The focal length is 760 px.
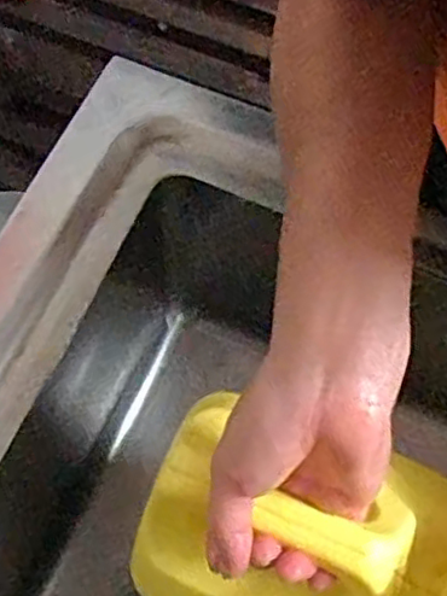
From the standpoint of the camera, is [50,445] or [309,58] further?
[50,445]

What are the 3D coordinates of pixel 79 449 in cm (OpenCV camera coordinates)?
(-13.8, 14.3, 72.5)

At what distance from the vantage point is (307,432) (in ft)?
1.080

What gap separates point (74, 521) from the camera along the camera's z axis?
0.718 metres

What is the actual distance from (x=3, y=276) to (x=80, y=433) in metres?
0.268

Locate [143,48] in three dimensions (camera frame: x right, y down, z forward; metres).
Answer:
(-0.134, -0.418, 1.227)

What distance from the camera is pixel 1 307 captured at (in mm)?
494

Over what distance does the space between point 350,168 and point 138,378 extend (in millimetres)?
451

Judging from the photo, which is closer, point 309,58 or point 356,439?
point 356,439

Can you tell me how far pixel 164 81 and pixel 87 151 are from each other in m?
0.087

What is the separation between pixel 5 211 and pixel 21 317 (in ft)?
2.326

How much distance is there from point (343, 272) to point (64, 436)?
457 millimetres

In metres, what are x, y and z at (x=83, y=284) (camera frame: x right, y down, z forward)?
(-0.094, -0.010, 0.503)

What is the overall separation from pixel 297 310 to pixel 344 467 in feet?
0.228

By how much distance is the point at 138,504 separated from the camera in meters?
0.733

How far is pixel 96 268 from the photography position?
508 mm

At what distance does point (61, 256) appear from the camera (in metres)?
0.509

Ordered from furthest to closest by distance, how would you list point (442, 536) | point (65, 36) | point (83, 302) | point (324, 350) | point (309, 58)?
point (65, 36) → point (83, 302) → point (442, 536) → point (309, 58) → point (324, 350)

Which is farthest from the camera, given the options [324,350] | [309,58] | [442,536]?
[442,536]

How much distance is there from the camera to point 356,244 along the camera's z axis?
33.8 cm

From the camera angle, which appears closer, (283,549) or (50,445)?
(283,549)

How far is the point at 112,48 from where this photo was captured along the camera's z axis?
4.067ft

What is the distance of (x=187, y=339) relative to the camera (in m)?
0.774
